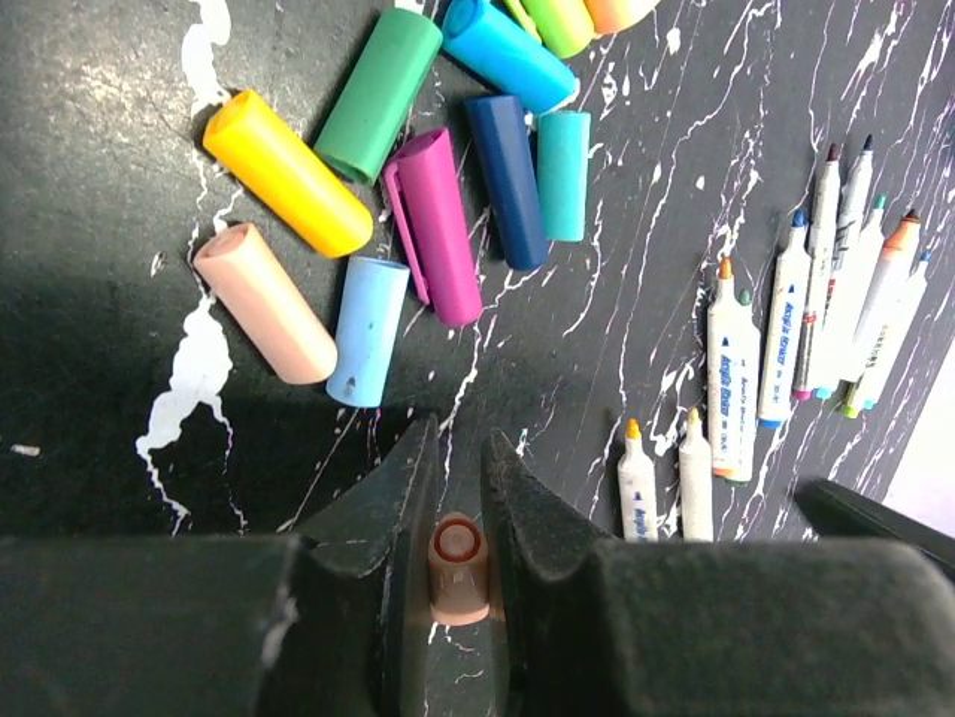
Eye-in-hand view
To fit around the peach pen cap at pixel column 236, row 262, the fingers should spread 12 millimetres.
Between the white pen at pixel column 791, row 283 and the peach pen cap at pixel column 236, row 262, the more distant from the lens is the white pen.
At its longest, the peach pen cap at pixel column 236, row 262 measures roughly 32 millimetres.
